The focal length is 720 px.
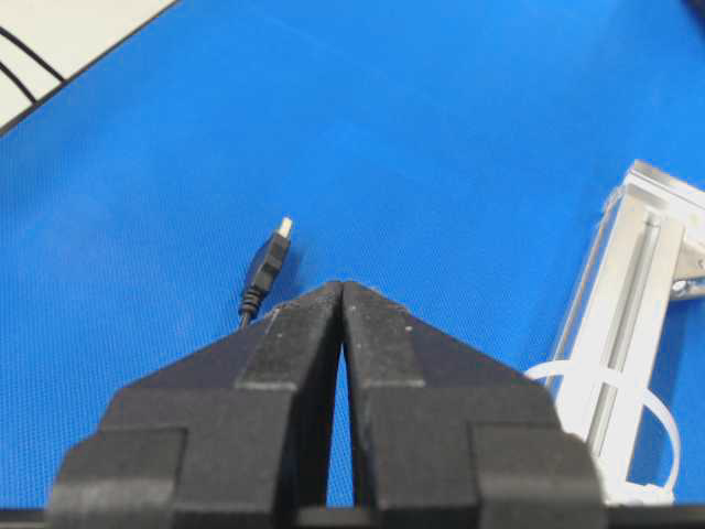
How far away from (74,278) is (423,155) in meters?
0.167

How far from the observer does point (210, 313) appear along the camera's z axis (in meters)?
0.259

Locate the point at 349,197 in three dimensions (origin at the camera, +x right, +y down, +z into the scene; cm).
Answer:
(0.1, -3.3, 31.1)

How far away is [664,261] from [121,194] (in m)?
0.216

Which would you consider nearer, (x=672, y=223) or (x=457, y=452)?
(x=457, y=452)

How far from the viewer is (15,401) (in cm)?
22.2

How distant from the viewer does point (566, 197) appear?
342 mm

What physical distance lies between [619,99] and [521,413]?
0.369 metres

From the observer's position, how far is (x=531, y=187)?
1.117ft

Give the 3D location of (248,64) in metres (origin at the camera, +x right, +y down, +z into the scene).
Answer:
(-0.048, -0.102, 0.346)

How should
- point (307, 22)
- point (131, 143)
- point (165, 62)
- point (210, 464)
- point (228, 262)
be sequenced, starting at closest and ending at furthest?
1. point (210, 464)
2. point (228, 262)
3. point (131, 143)
4. point (165, 62)
5. point (307, 22)

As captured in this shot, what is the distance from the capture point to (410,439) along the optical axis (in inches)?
2.89

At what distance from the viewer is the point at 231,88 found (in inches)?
13.14

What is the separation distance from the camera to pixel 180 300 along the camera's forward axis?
0.259 m

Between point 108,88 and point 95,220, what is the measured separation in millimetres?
76

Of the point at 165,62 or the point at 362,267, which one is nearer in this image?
the point at 362,267

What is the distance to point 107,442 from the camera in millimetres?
70

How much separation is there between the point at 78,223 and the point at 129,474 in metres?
0.222

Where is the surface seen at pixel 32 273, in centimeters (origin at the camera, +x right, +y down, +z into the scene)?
(-11.1, 0.0, 25.1)

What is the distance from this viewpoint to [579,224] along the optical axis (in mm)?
333

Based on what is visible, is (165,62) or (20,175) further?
(165,62)

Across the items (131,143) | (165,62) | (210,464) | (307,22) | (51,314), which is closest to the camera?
(210,464)
